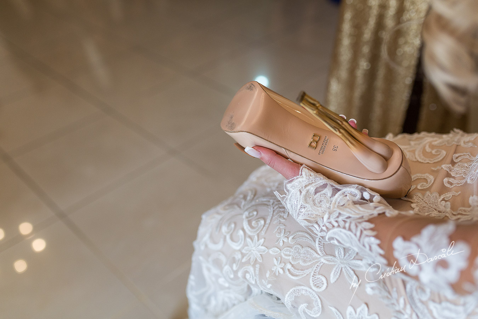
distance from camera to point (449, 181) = 17.6 inches
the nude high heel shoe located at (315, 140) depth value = 19.0 inches
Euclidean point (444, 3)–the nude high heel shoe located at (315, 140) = 12.3 inches
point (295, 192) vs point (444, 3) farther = point (444, 3)
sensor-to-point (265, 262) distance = 17.2 inches
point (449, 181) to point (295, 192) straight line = 6.3 inches
